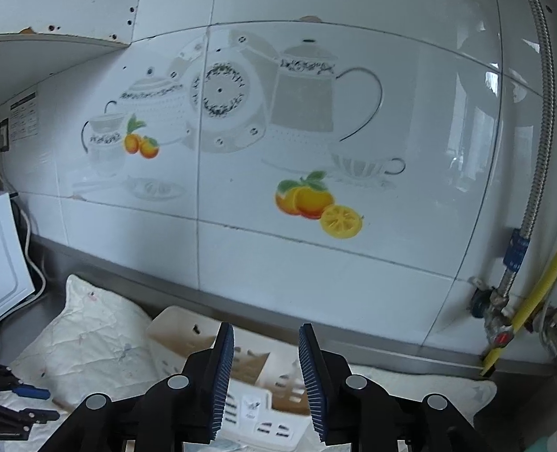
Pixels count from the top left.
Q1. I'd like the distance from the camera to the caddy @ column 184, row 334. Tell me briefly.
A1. Its depth is about 29.9 centimeters.

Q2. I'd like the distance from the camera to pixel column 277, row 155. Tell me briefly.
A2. Its depth is about 29.1 centimeters.

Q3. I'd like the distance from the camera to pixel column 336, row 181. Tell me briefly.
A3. Its depth is about 28.4 centimeters.

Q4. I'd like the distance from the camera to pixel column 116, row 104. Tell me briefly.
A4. Its depth is about 31.5 centimeters.

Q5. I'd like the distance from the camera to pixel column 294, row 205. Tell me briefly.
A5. Its depth is about 30.4 centimeters.

